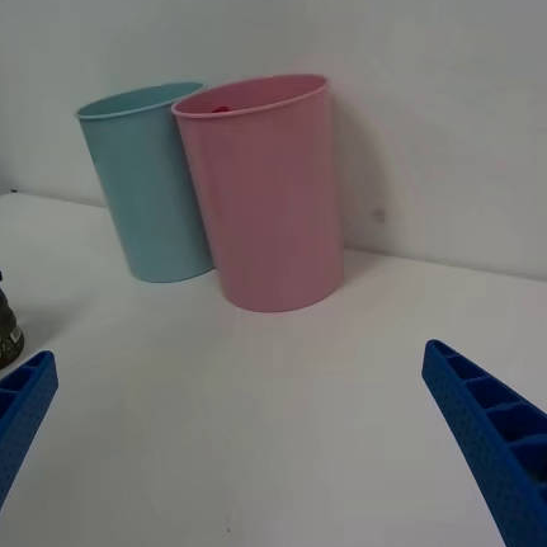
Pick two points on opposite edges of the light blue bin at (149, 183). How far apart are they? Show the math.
True span ≈ 26.6 cm
Edge pixels: (138, 89), (149, 282)
Apparent span = √((149 - 138)² + (282 - 89)²) = 193 px
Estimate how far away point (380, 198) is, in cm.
57.8
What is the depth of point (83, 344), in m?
0.548
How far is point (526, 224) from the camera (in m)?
0.489
